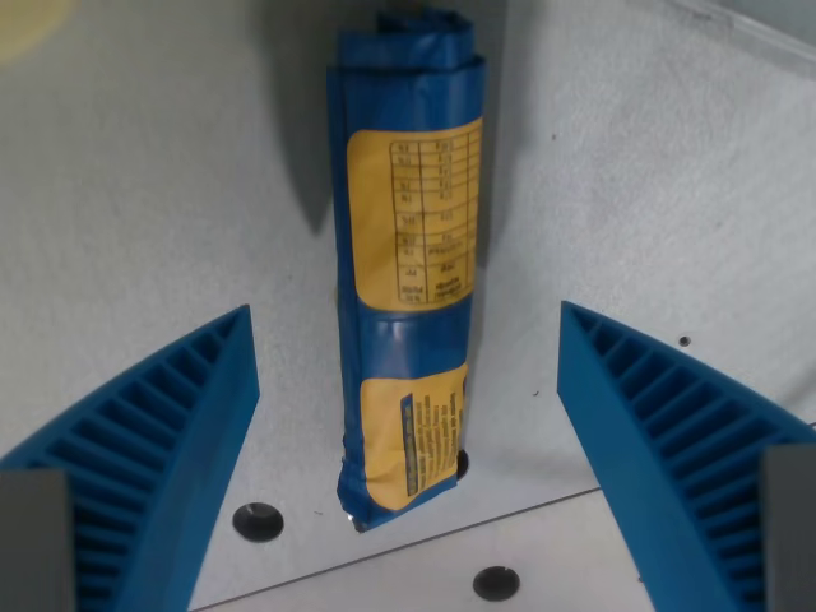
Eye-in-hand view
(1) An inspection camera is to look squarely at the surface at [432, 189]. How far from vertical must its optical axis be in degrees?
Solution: 14
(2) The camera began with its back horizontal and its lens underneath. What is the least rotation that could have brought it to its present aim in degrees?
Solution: 28
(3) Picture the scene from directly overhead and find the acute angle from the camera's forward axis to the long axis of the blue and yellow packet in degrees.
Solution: 4
